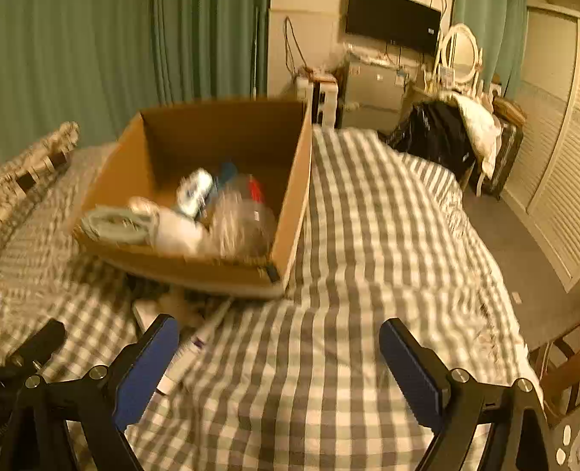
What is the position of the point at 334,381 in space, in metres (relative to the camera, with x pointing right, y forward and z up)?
(0.032, 0.162, -0.101)

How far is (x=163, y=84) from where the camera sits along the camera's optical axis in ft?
5.59

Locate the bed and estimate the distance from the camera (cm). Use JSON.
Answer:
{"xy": [366, 222], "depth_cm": 27.0}

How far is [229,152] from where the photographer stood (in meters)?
0.33

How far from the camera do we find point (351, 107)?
154.2 cm

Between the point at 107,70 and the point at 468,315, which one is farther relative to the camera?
the point at 107,70

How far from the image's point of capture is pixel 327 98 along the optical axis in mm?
1466

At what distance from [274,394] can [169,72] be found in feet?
7.47

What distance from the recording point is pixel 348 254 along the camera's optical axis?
9.81 inches

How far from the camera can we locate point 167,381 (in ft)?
0.62

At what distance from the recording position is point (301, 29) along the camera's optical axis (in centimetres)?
149.3

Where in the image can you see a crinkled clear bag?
(246, 218)

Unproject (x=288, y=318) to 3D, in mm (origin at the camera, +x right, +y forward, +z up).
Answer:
(-1, 212, -68)

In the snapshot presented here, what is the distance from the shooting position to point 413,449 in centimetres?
10.6

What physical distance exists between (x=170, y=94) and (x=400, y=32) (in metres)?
1.85

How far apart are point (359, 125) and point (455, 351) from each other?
1.72 meters

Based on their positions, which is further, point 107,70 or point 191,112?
point 107,70

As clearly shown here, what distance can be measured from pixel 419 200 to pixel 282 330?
0.685 ft

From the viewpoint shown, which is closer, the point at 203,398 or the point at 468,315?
the point at 203,398
